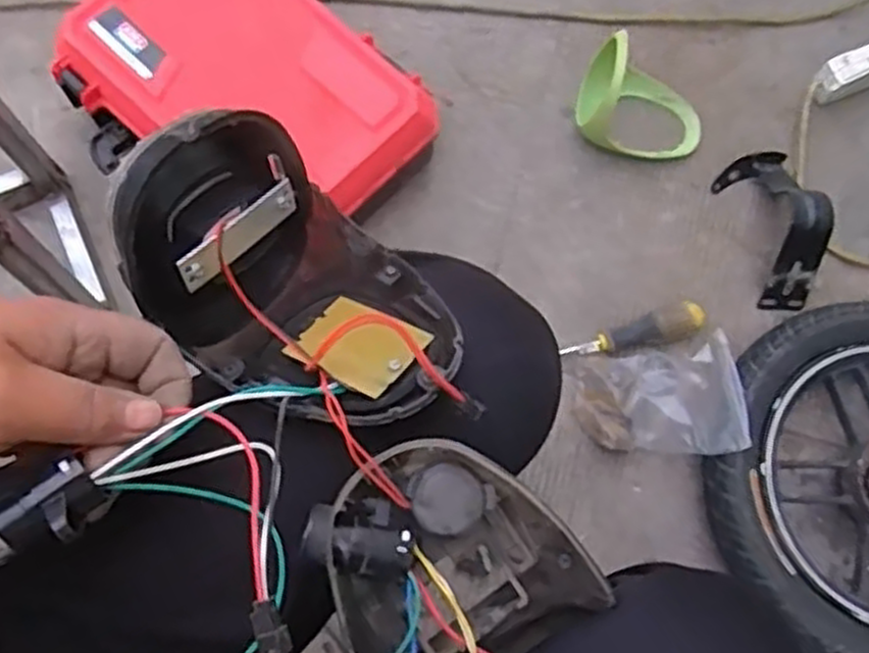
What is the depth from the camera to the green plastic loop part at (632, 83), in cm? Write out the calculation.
Opposite edges: (601, 45), (694, 151)
Actual size across the view ≈ 15.2 cm
Size in pixels = sqrt((694 - 601)^2 + (151 - 45)^2) = 141 px
Focal length ≈ 810 px
Distance = focal length * actual size / size in pixels = 810 * 15.2 / 141 = 87.3 cm
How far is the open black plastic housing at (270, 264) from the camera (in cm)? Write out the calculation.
Opposite edges: (146, 137), (408, 417)
Actual size across the view ≈ 17.2 cm
Size in pixels = sqrt((408 - 146)^2 + (417 - 137)^2) = 383 px
Distance = focal length * actual size / size in pixels = 810 * 17.2 / 383 = 36.4 cm
